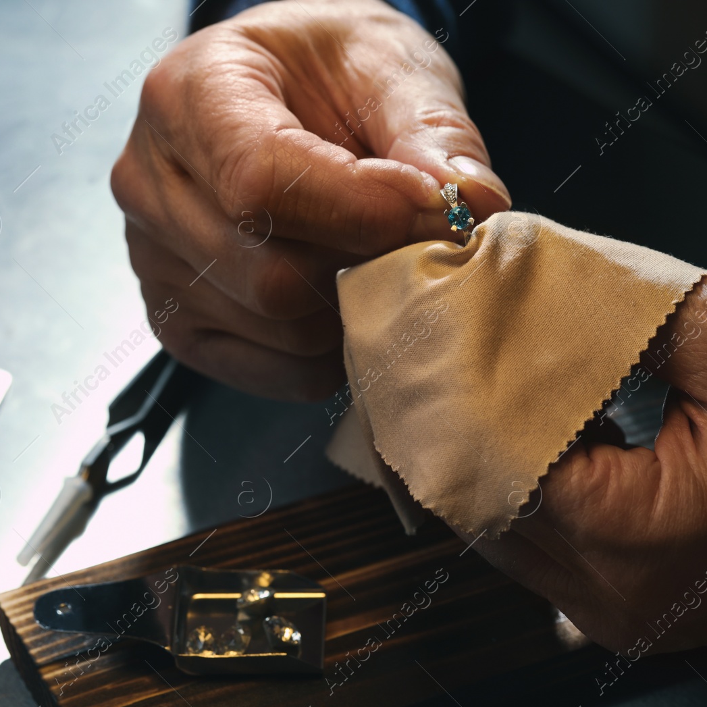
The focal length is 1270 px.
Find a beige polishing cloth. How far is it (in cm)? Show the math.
Location: (490, 358)
Edge pixels: (348, 469), (649, 248)
Span in the image = sqrt((649 - 348)^2 + (469 - 248)^2) = 373 px
Real span ≈ 8.9 cm
Depth = focal length * real span / span in the image = 1270 * 8.9 / 373 = 30.3 cm
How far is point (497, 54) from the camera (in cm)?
52.7
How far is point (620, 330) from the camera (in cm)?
29.9
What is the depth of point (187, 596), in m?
0.333
